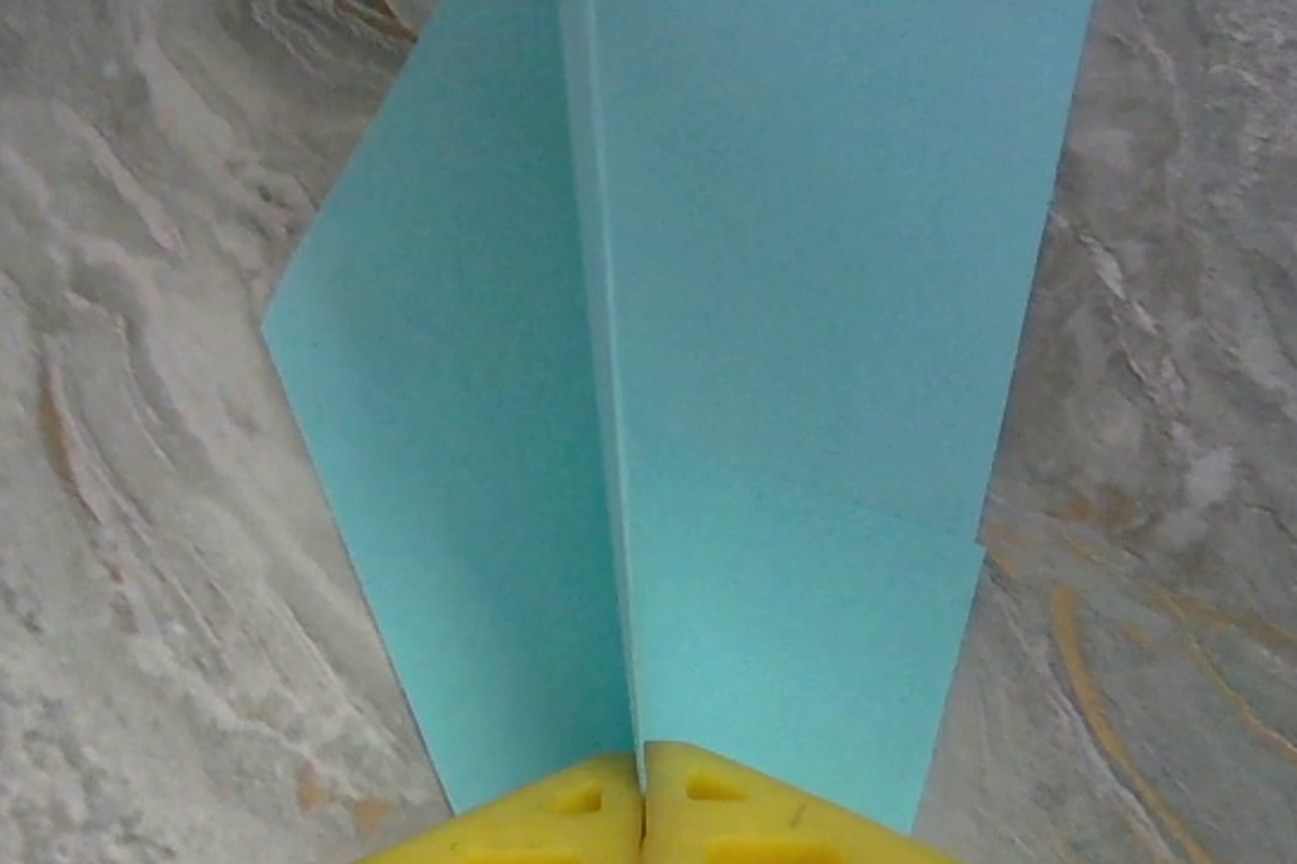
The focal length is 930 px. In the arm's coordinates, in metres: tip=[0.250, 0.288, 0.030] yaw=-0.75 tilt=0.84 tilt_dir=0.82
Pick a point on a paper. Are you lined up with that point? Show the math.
Paper: at (647, 316)
Spot straight below the gripper: (642, 800)
Offset right in the image ≈ 0.002 m
Offset up in the image ≈ 0.063 m
Image right, in the arm's axes = (cos(yaw), sin(yaw)) = (cos(-0.75), sin(-0.75)) = (0.732, -0.682)
Image up, in the arm's axes = (-sin(yaw), cos(yaw)) = (0.682, 0.732)
Move = offset right * image right + offset up * image up = 0.002 * (0.732, -0.682) + 0.063 * (0.682, 0.732) = (0.044, 0.045) m
Target = tip + move = (0.250, 0.288) + (0.044, 0.045) = (0.294, 0.333) m
Length of the move = sqrt(0.044^2 + 0.045^2) = 0.063 m
Lined up (within 0.02 m)? 0.063 >= 0.02, so no
